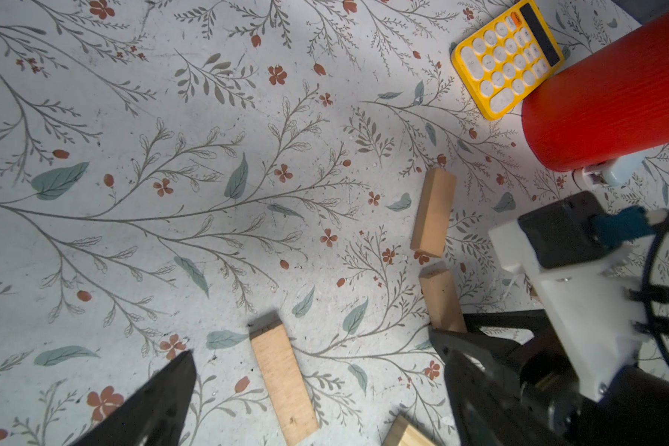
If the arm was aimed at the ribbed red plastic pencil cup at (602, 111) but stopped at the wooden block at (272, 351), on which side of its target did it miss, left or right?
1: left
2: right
1: left
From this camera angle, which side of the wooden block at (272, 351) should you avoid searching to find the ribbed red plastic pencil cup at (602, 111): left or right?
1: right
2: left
2: left
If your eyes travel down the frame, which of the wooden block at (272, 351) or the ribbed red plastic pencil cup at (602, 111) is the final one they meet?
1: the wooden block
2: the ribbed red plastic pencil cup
1: the wooden block
